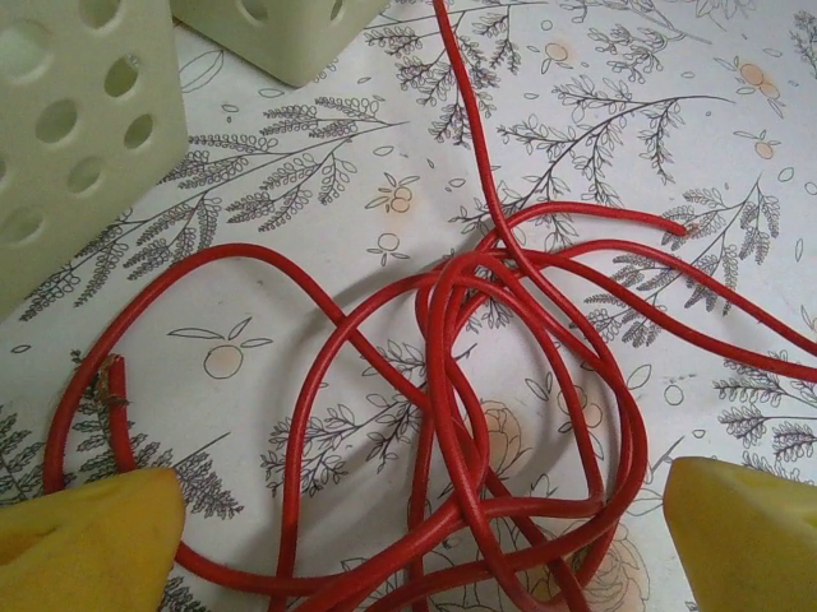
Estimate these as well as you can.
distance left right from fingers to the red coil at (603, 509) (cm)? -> right 3.6 centimetres
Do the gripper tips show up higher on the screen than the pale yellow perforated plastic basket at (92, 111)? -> no
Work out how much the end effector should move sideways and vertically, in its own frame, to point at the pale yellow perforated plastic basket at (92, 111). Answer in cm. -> left 6.0 centimetres and up 6.5 centimetres
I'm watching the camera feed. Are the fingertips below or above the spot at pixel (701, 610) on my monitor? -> above
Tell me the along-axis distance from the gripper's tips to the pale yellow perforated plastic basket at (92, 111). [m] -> 0.026 metres
